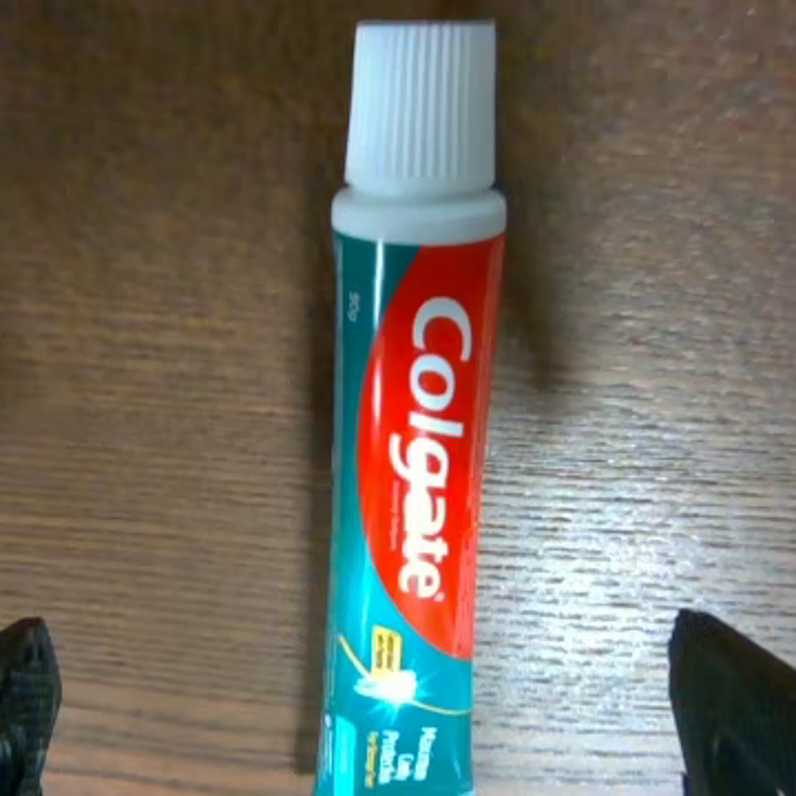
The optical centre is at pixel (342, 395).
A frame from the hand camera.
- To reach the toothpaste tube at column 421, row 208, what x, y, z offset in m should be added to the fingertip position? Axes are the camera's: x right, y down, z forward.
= (0.009, -0.056, -0.012)
